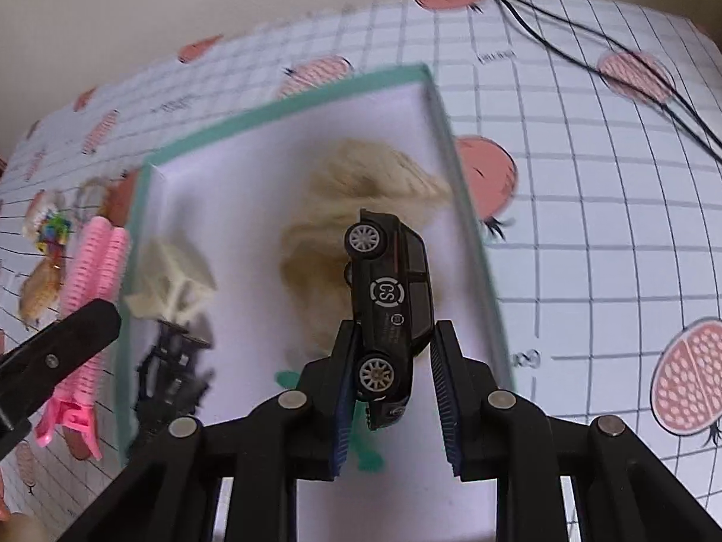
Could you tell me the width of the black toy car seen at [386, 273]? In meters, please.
around 0.025 m
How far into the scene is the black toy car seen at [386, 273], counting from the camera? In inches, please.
around 4.6 in
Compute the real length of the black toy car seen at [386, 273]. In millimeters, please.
around 67 mm
